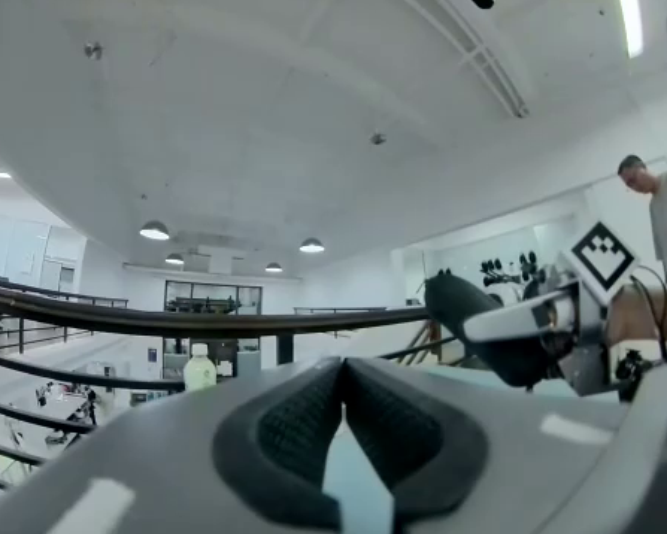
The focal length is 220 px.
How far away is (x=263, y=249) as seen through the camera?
692.7 centimetres

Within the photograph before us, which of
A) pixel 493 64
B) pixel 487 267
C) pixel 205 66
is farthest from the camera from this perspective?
pixel 487 267

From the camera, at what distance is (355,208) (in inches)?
204.92

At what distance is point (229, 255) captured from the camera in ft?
20.161

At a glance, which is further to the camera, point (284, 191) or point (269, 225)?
point (269, 225)

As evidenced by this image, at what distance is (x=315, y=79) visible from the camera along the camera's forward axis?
2150mm

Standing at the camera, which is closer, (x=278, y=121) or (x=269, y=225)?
(x=278, y=121)

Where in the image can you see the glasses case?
[460,299]

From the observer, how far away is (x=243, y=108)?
249.3cm

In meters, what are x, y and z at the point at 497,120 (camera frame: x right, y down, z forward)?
(2.489, -2.185, 2.520)

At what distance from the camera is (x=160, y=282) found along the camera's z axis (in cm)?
615.5

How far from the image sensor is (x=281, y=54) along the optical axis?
179.0 cm

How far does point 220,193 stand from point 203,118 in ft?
6.841

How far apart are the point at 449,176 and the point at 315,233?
4.147 m

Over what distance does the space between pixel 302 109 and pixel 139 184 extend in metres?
3.787

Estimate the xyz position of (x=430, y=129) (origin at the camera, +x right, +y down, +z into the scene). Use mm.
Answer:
(1466, -2070, 2868)

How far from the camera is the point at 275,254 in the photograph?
23.095 feet

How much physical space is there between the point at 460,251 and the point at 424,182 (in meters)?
2.238
